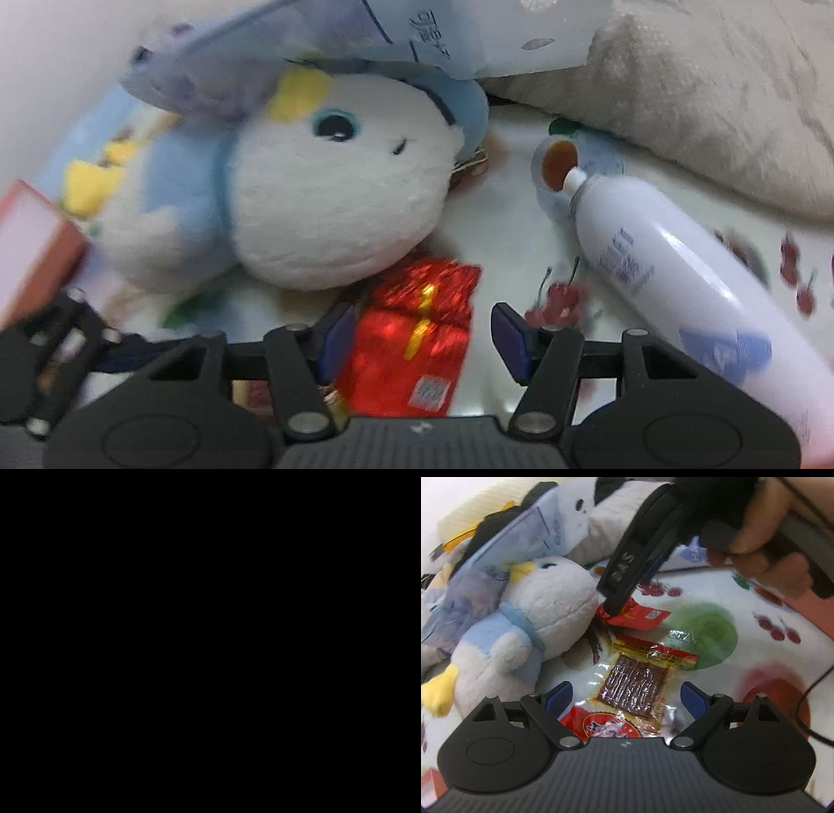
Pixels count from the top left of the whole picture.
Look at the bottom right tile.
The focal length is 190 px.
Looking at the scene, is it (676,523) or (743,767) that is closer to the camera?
(743,767)

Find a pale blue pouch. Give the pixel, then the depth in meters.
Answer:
(524, 537), 0.164 meters

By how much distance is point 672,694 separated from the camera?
171 millimetres

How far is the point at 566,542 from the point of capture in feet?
0.81

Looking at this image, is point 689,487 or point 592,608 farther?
point 592,608

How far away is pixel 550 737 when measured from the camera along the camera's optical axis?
0.201 ft

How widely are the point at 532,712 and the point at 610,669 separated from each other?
5.08 inches

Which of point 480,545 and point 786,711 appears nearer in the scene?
point 786,711

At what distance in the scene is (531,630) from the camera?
0.540 feet

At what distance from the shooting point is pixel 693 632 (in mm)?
213

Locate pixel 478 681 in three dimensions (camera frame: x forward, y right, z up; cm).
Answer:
(11.5, -11.8, -3.4)

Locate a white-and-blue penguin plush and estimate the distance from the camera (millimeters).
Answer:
(532, 622), 166 millimeters

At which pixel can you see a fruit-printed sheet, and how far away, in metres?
[718,601], 0.239 metres

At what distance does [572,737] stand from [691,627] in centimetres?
18.9

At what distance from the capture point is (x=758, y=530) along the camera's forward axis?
0.224 feet

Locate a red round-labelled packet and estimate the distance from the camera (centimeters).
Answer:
(601,725), 16.2 centimeters

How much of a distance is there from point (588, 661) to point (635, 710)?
80mm

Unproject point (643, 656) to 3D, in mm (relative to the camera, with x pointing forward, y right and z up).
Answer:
(204, 16, -18)

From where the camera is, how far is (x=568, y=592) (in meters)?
0.18

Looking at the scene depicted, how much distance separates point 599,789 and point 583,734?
0.431 feet

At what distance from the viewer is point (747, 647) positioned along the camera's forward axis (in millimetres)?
183
